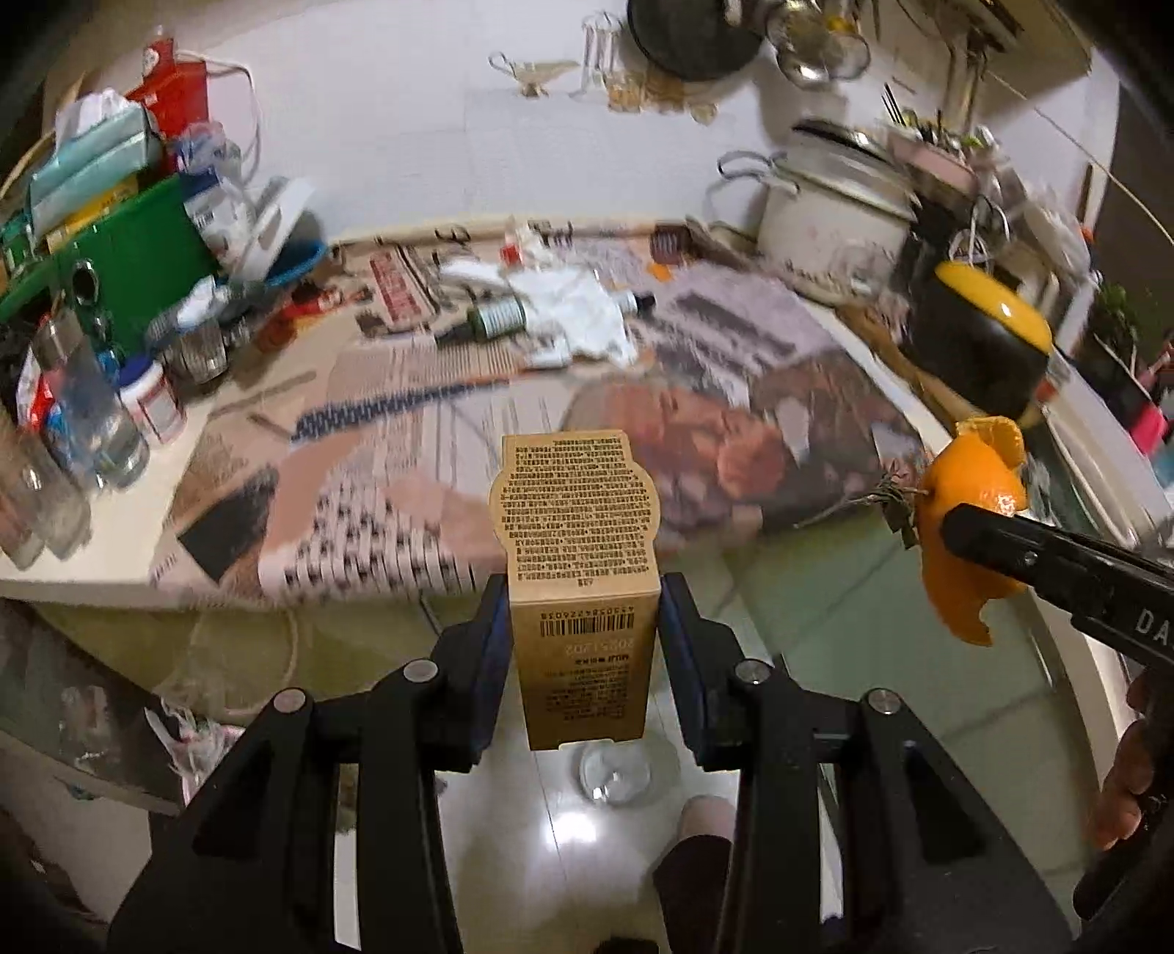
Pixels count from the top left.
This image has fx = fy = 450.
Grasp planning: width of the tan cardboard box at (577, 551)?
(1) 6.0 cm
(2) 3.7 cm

2

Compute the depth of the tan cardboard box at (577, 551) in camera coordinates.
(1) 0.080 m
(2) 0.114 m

2

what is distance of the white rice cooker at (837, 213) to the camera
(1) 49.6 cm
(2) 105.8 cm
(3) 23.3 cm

1

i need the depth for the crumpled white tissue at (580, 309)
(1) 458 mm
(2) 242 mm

1

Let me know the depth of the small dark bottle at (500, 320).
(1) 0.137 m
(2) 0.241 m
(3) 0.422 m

3

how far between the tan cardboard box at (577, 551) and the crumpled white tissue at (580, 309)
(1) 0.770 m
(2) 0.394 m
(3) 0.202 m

2

